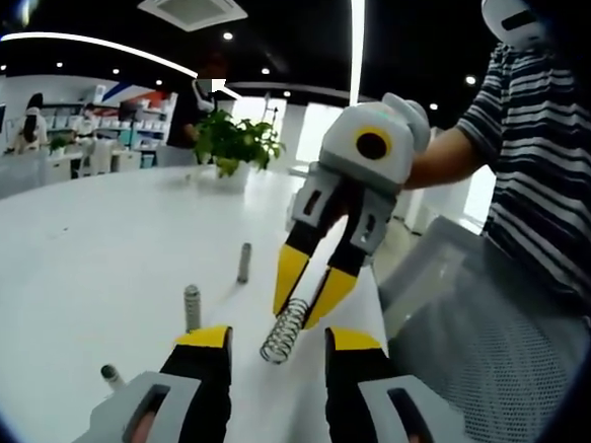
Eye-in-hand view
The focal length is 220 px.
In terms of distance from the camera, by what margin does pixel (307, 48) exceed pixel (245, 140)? 77.9 inches
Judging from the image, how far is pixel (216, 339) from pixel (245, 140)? 30.9 inches
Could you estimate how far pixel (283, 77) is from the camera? 157.2 inches
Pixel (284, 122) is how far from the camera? 185.7 inches
